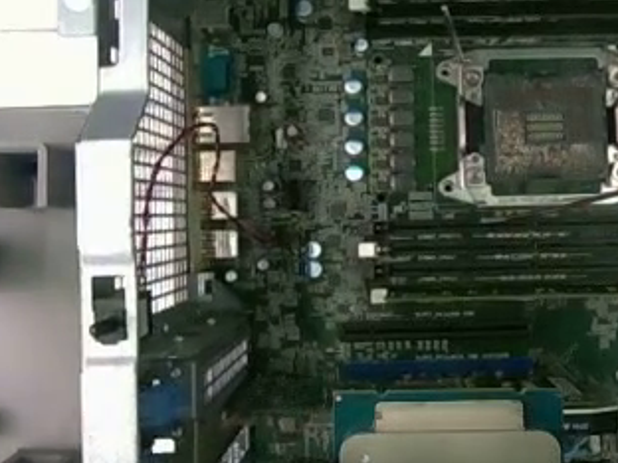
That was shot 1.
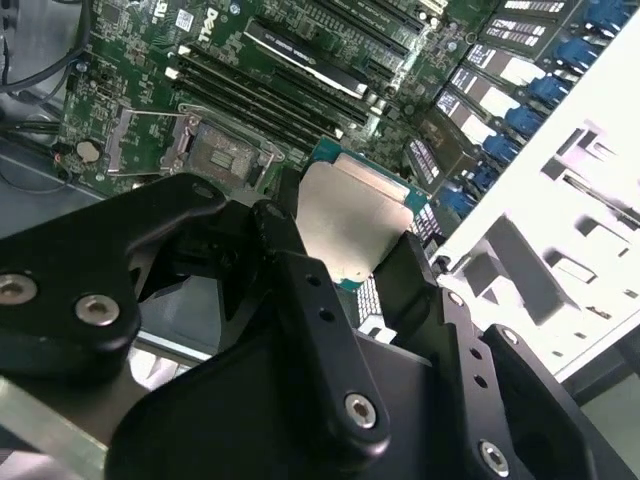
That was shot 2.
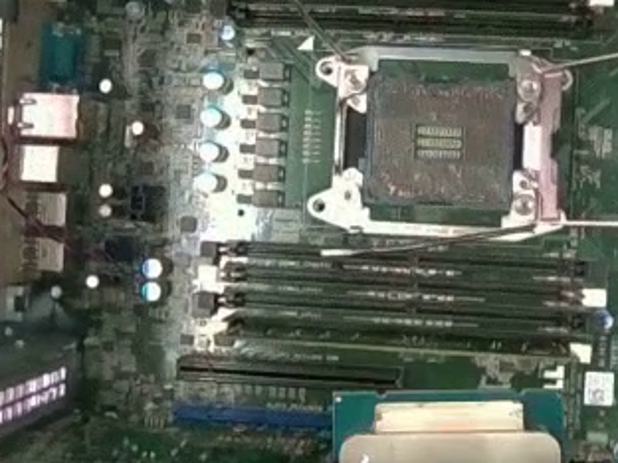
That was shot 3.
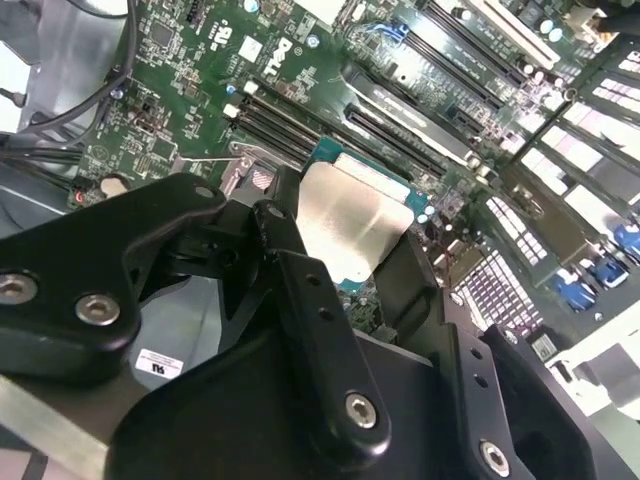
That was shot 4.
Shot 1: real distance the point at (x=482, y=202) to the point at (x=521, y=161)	1 in
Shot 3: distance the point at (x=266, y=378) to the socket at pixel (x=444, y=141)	5 in
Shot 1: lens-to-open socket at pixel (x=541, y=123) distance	14 in
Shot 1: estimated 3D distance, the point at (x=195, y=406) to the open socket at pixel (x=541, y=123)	8 in
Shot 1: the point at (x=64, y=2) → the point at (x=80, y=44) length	6 in
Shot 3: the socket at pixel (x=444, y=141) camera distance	12 in
